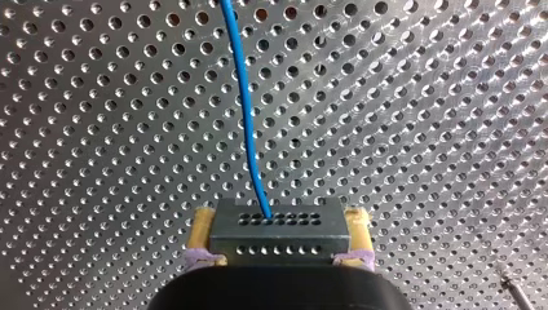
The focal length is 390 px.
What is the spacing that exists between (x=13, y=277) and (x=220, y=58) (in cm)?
32.6

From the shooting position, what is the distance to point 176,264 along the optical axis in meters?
0.39

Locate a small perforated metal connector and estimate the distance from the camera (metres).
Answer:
(277,231), 0.115 metres

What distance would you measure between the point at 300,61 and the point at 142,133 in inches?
5.41

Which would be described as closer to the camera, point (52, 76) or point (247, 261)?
point (247, 261)

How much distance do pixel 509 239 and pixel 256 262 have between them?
1.116ft

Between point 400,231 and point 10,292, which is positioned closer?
point 400,231

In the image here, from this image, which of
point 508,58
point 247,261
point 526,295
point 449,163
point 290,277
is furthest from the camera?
point 526,295

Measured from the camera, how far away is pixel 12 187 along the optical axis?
1.125ft

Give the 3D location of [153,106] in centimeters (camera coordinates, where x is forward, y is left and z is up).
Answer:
(29.9, 9.4, 4.6)

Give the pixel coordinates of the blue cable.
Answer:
(243,110)

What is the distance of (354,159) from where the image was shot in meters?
0.32

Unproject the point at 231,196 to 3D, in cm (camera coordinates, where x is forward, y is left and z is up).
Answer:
(34.5, 3.9, -2.8)

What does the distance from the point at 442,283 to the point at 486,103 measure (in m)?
0.20

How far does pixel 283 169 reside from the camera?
329 mm

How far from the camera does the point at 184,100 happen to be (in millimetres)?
296

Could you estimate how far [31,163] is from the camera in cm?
32.8

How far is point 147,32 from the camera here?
270 mm

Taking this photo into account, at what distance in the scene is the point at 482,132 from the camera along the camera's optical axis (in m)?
0.31
